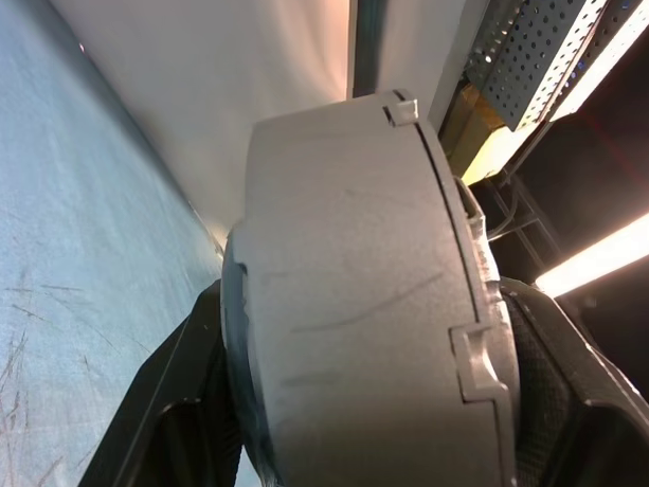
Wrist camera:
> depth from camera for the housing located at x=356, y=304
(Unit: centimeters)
I'd estimate 6.3 centimeters.
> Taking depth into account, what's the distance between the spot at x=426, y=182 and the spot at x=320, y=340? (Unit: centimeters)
roughly 3.1 centimeters
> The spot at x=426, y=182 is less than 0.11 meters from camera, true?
Yes
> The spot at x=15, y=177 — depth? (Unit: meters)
0.259 meters from the camera.
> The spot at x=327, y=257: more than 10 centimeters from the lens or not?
No
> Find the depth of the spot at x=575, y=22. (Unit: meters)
It's 0.489 meters away.
